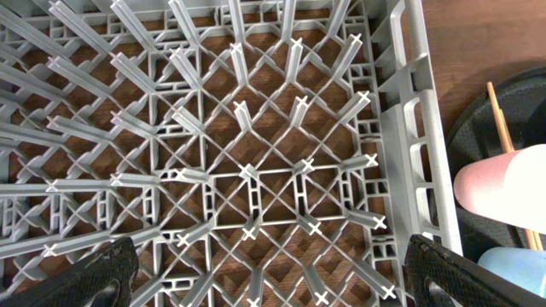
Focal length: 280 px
Measured sideways from the fingers, the position of the pink cup at (504, 184) is 19.8 cm right.
Looking down the gripper's axis, the fingertips are behind the pink cup at (504, 184) by 12.8 cm.
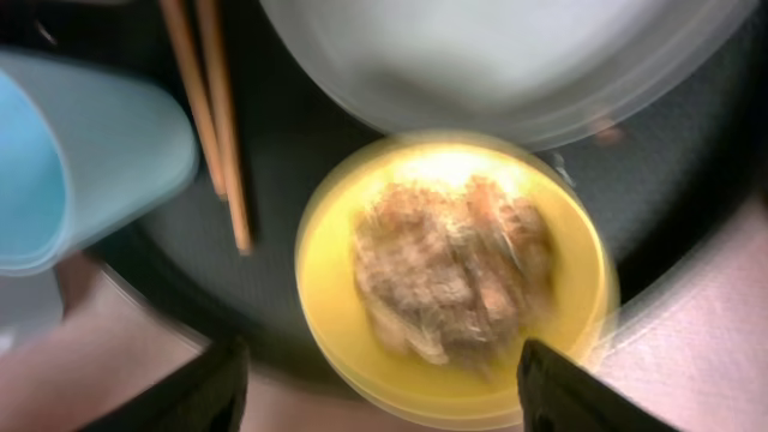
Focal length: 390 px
Measured sideways from the fingers, the position of the yellow bowl at (330, 259) is 2.2 cm left.
Looking down the gripper's axis, the fingertips are behind the yellow bowl at (330, 259) by 7.7 cm.
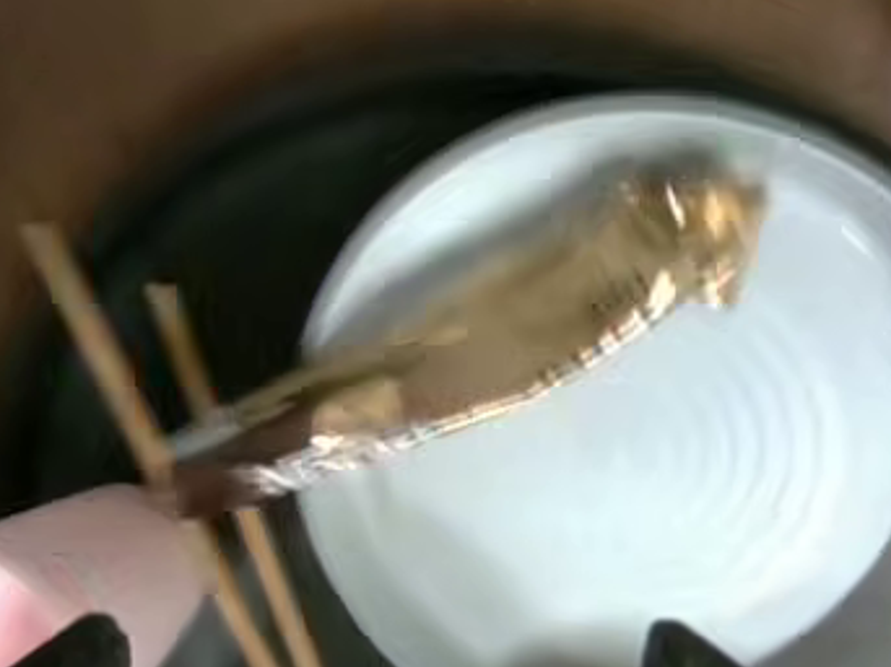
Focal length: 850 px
Measured sideways from the fingers, the position of the wrapper at (515, 330) is 3.8 cm right.
Looking down the gripper's axis, the fingertips are behind the wrapper at (515, 330) by 14.8 cm.
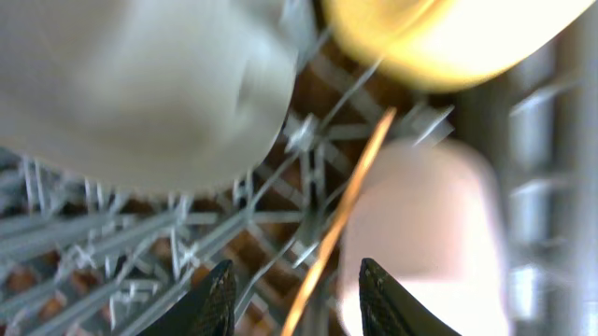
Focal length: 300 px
Measured sideways from the fingers, the position of the chopstick at (342, 219) is 2.3 cm right.
Looking down the gripper's axis, the fingertips are behind the chopstick at (342, 219) by 6.0 cm.
